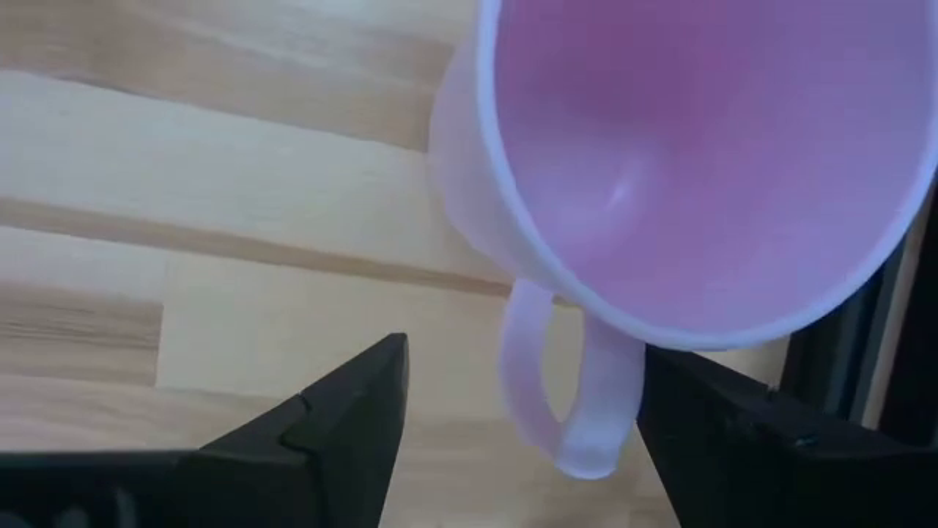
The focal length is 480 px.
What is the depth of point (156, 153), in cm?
14.0
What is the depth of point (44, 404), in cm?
14.2
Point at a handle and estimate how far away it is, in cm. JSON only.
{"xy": [581, 442], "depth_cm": 9.7}
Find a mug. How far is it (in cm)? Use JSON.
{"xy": [685, 145], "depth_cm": 15.1}
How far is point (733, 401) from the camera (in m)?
0.070
